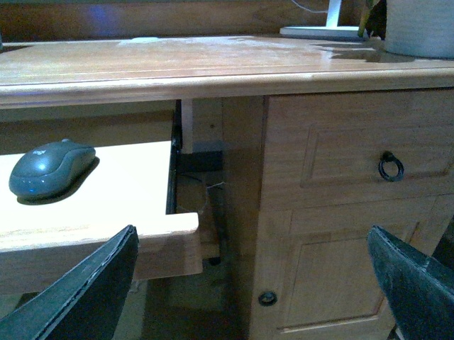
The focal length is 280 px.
For alignment with the drawer located at 355,159, the direction of travel is right.
Only counting the approach direction, the drawer located at 355,159 is forward of the fingertip plane by 31 cm.
